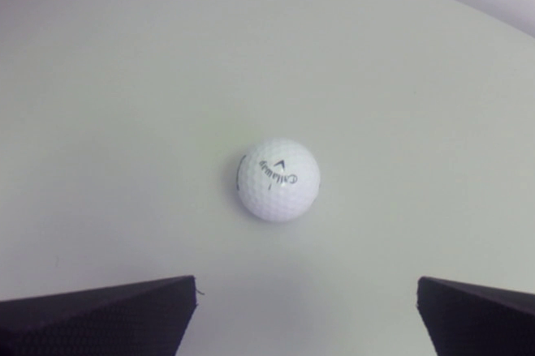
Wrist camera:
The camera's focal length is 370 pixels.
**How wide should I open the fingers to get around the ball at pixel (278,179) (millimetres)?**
About 41mm across.

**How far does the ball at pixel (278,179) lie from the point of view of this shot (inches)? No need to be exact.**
I'd estimate 7in.

